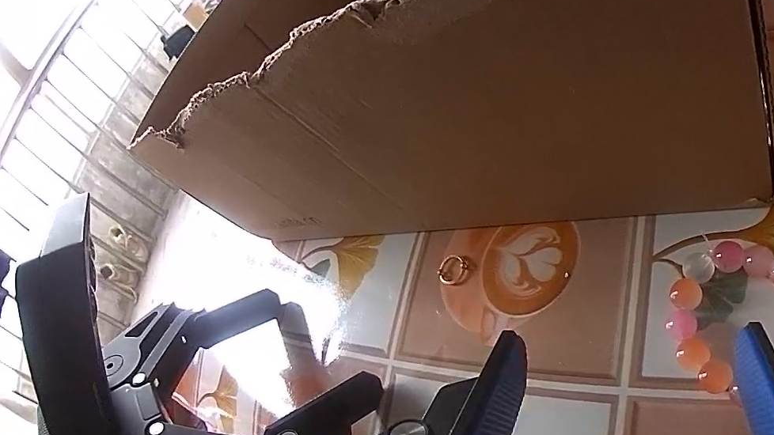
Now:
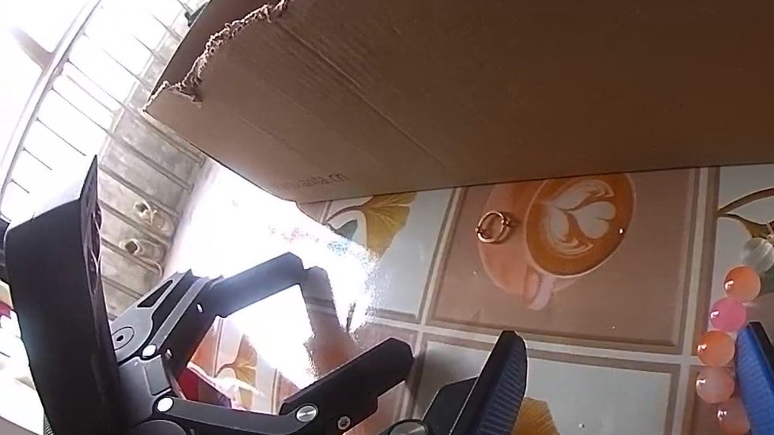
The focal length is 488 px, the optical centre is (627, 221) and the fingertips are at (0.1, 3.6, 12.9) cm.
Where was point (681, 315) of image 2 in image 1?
[619, 350]
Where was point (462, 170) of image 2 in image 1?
[425, 217]
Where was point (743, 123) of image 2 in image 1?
[670, 180]
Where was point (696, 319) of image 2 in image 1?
[632, 354]
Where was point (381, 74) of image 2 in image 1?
[348, 138]
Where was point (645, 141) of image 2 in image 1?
[584, 195]
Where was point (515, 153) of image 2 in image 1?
[472, 202]
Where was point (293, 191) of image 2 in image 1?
[270, 231]
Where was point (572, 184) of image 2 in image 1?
[523, 231]
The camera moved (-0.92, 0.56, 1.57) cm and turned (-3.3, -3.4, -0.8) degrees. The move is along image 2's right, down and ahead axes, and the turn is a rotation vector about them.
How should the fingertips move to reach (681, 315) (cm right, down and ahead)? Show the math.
Match in image 1: (619, 350)
Lens distortion: small
Corrected for the turn = (619, 350) rotated by (3.3, 3.4, 0.8) degrees = (646, 320)
Shift in x = 646 - 681 = -35 px
Pixels from centre = 646 - 627 = 19 px
Depth = (focal length * move right - pixels from centre * move ahead) / shift = (488 * (-0.92) - 19 * 1.57) / (-35) = (-448.96 - 29.83) / (-35) = -478.79 / (-35) = 13.7 cm
Right of the camera = (x - centre x) * depth / focal length = (681 - 627) * 13.7 / 488 = 1.5 cm
Down from the camera = (y - centre y) * depth / focal length = (315 - 221) * 13.7 / 488 = 2.6 cm
Offset = (right, down, depth) - fingertips = (1.5, 2.6, 13.7) - (0.1, 3.6, 12.9) = (1.4, -1.0, 0.8) cm
Would the fingertips close on that exact spot? maybe
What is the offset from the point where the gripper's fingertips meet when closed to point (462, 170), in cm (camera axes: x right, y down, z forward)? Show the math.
Match in image 1: (425, 217)
Lens distortion: too large to triangulate
Depth: about 17.2 cm
Right of the camera: about -6.1 cm
Down from the camera: about -1.9 cm
Offset = (right, down, depth) - fingertips = (-6.1, -1.9, 17.2) - (0.1, 3.6, 12.9) = (-6.2, -5.5, 4.3) cm
Would the fingertips close on that exact spot? no
